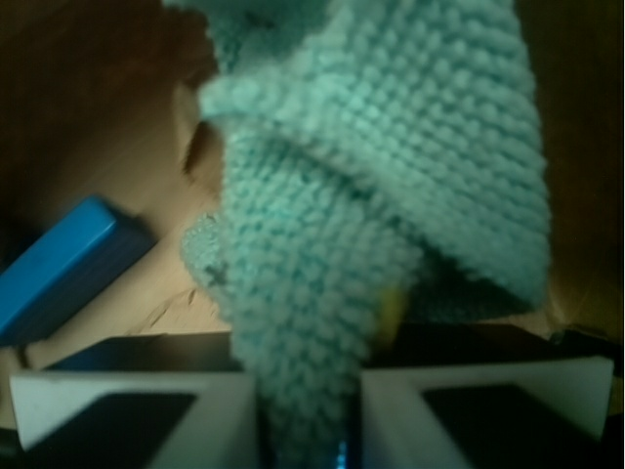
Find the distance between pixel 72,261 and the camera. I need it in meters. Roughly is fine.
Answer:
around 0.09 meters
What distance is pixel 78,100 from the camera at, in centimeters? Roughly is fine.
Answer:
around 11 centimeters
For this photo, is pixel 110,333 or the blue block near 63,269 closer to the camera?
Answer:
the blue block near 63,269
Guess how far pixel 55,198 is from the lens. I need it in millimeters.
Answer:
around 120 millimeters
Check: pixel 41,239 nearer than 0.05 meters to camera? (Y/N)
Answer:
N
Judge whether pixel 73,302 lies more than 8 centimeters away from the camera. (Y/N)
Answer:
Y
